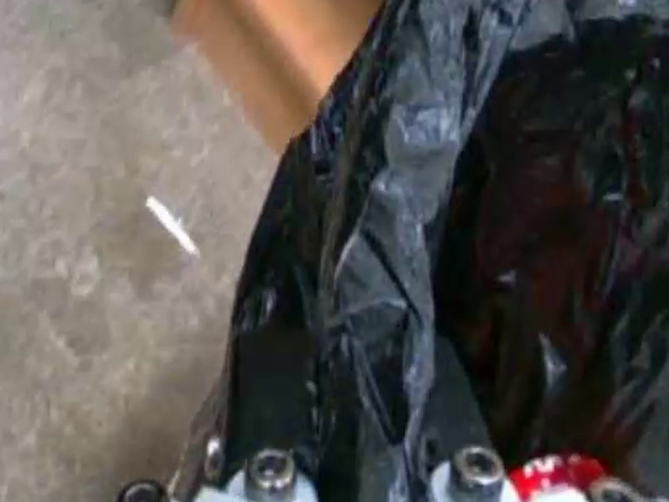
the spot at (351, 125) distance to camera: 4.9 in.
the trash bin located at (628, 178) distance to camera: 7.5 in.
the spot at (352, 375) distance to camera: 3.9 in.
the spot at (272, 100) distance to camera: 20.9 in.
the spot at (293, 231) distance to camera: 5.6 in.
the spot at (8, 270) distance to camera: 14.1 in.
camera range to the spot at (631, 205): 7.7 in.
